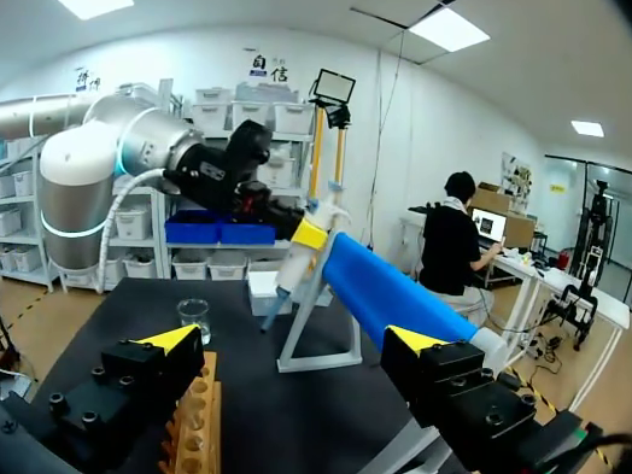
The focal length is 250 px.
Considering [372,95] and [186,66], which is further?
[372,95]

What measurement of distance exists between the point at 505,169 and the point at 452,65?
79.09 inches

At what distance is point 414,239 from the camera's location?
9.260 ft

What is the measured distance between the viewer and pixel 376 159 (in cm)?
256.3

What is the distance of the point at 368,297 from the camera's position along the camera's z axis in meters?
0.253

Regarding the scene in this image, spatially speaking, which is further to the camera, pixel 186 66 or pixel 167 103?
pixel 186 66

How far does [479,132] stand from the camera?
289.0cm

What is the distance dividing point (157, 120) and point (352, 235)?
253.4 cm

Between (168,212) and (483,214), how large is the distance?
2.572 metres

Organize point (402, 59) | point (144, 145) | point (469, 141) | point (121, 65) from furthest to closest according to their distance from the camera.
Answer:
point (469, 141), point (402, 59), point (121, 65), point (144, 145)

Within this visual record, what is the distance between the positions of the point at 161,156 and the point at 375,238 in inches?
106.14

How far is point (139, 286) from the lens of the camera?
631 millimetres

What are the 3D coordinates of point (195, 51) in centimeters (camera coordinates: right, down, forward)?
(-111.2, -181.7, 177.3)

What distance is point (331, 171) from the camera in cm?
242.8

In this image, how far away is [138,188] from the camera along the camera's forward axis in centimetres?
155.1

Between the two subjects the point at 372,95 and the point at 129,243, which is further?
the point at 372,95

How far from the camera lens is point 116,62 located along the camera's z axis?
1513mm

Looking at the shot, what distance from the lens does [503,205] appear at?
3.027m

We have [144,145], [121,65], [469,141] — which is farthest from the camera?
[469,141]

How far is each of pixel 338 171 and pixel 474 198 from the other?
6.086ft

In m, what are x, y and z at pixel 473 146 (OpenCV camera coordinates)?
(2.231, -1.255, 2.915)

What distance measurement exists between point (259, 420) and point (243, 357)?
0.513ft

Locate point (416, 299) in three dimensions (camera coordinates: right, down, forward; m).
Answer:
(0.082, 0.050, 0.191)
